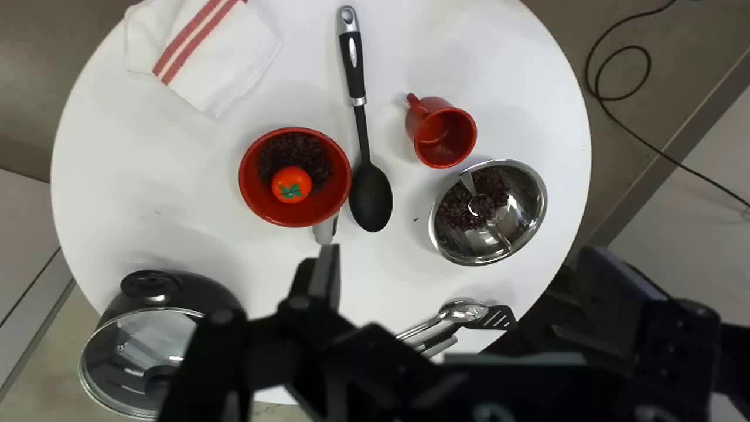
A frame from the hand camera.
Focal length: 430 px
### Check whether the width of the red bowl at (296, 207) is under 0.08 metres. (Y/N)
N

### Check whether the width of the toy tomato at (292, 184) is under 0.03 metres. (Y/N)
N

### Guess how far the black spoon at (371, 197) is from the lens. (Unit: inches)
about 27 inches

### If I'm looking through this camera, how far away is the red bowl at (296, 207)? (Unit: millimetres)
about 674 millimetres

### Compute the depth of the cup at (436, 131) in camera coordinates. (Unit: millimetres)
about 652 millimetres

